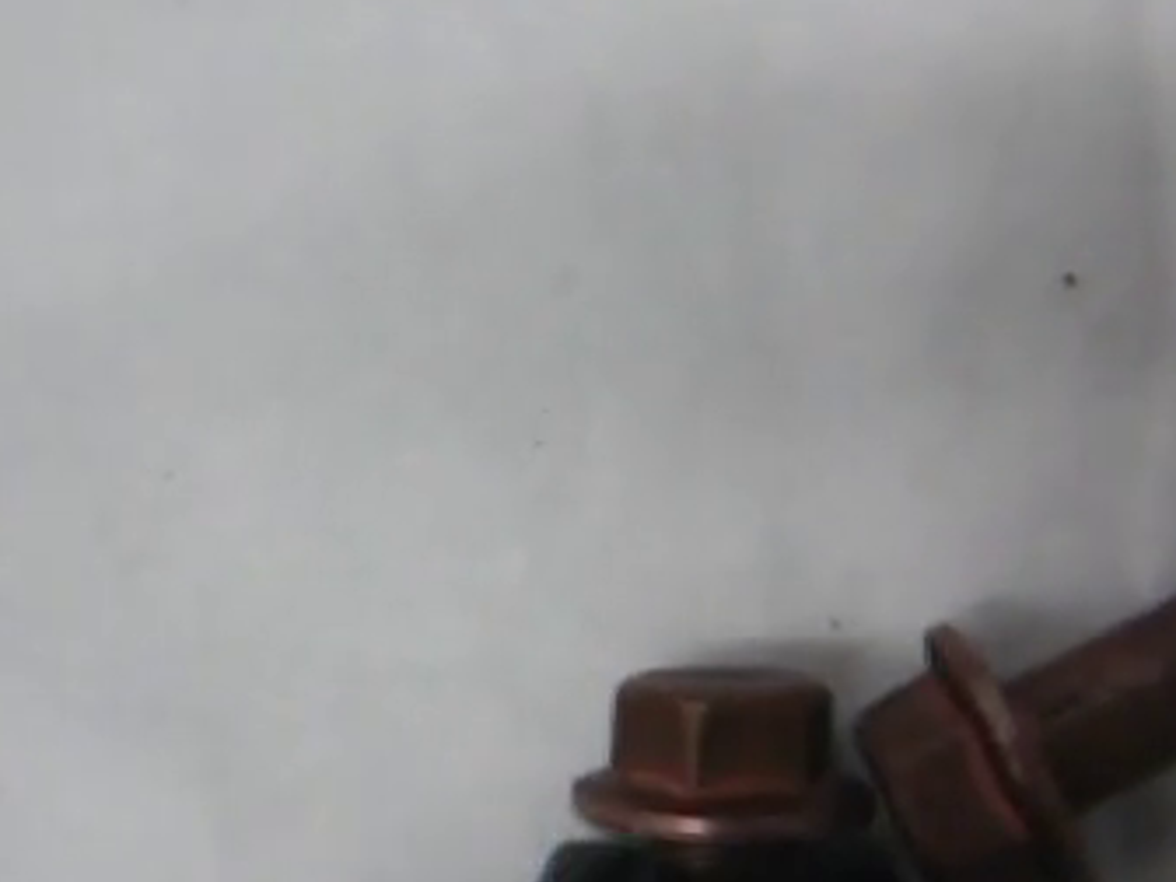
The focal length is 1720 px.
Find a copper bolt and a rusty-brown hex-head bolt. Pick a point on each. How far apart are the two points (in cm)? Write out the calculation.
Copper bolt: at (988, 764), depth ~ 10.4 cm
Rusty-brown hex-head bolt: at (722, 754), depth ~ 10.5 cm
Offset across the image ~ 1.6 cm
Depth offset = 10.5 - 10.4 = 0.1 cm
Total distance = sqrt(offset across the image**2 + depth offset**2) = sqrt(1.6**2 + 0.1**2) = 1.6 cm
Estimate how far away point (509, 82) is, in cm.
12.4
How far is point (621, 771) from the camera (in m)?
0.110
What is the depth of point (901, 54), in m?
0.121
